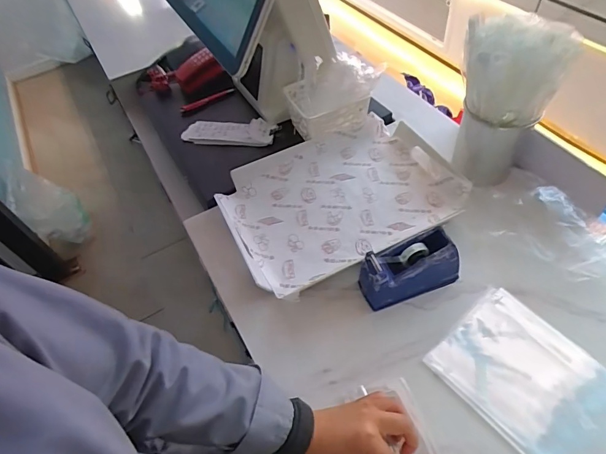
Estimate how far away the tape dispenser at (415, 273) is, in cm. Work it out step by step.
Opposite edges: (359, 287), (458, 250)
Actual size ≈ 14.9 cm
Size in the image = √((458 − 359)² + (287 − 250)²) = 106 px
Focal length ≈ 400 px
Distance = focal length × actual size ÷ size in the image = 400 × 14.9 ÷ 106 = 56.2 cm
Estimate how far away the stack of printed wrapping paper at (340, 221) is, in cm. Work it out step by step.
Opposite edges: (256, 283), (469, 182)
Actual size ≈ 40.7 cm
Size in the image = √((469 − 256)² + (283 − 182)²) = 236 px
Distance = focal length × actual size ÷ size in the image = 400 × 40.7 ÷ 236 = 69.0 cm
